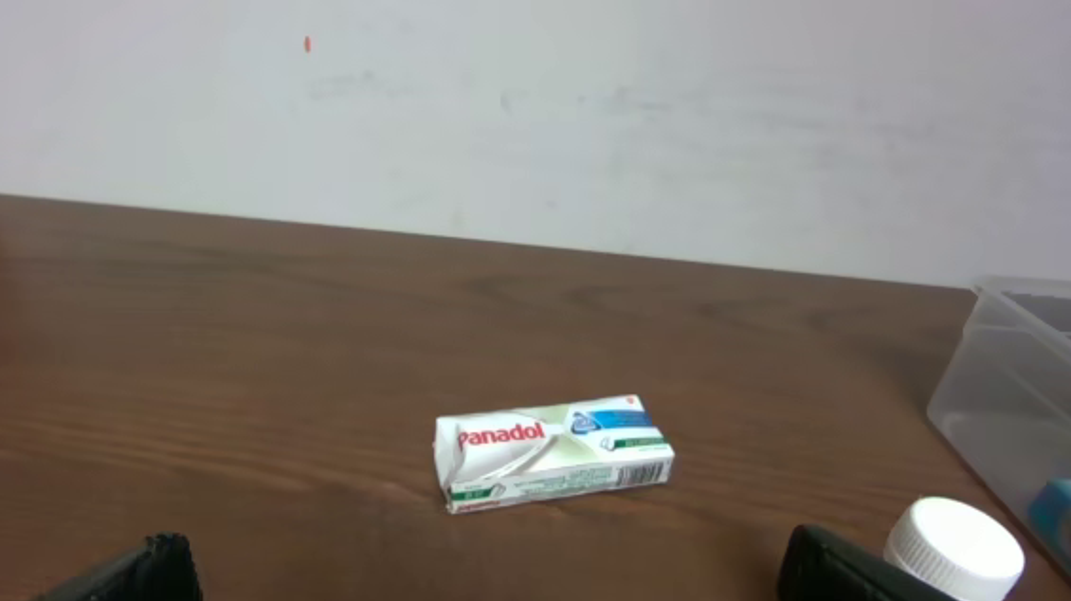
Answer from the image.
From where the picture was taken, the small white-capped bottle at column 952, row 556 is about 17.3 cm away.
From where the picture was taken, the white Panadol box at column 550, row 455 is about 31.8 cm away.
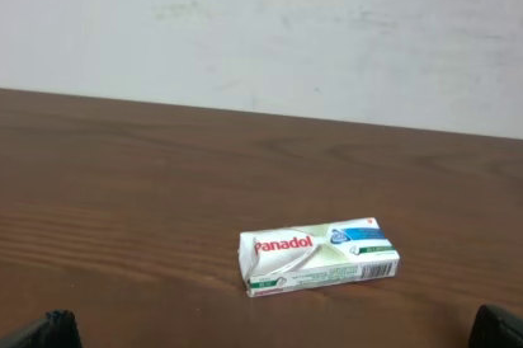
From where the picture was taken, the Panadol box at column 319, row 259 is about 31.6 cm away.
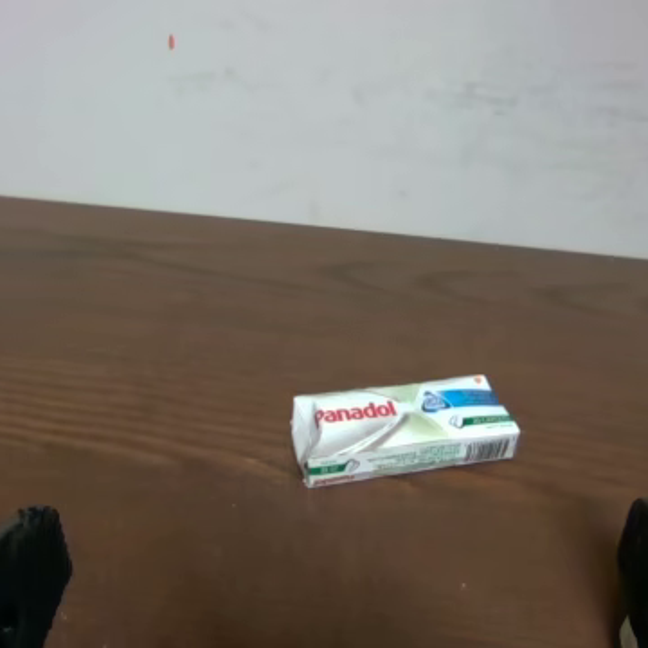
From where the picture was taken, the Panadol box at column 405, row 432 is about 31.6 cm away.
